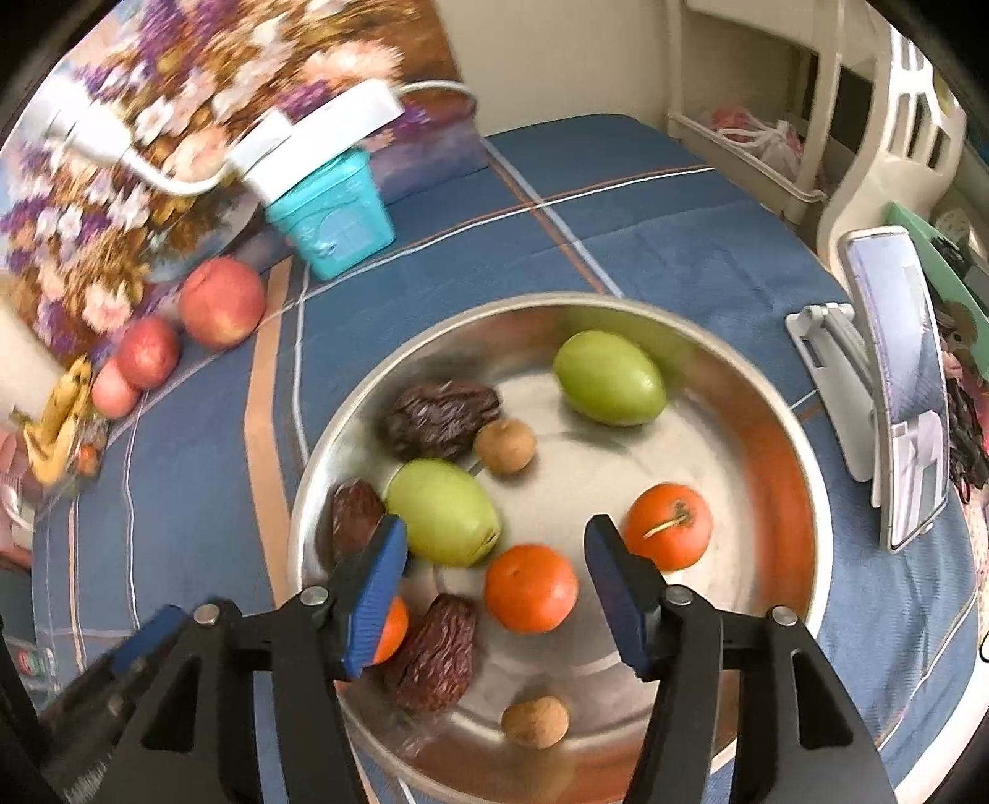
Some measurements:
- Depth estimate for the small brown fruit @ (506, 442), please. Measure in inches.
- Its depth is about 6.2 inches.
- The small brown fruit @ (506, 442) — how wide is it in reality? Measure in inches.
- Something like 1.0 inches.
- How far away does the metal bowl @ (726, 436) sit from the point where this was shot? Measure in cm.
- Estimated at 15.1 centimeters.
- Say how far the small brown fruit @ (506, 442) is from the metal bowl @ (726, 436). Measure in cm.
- Best guess: 10.2 centimeters.
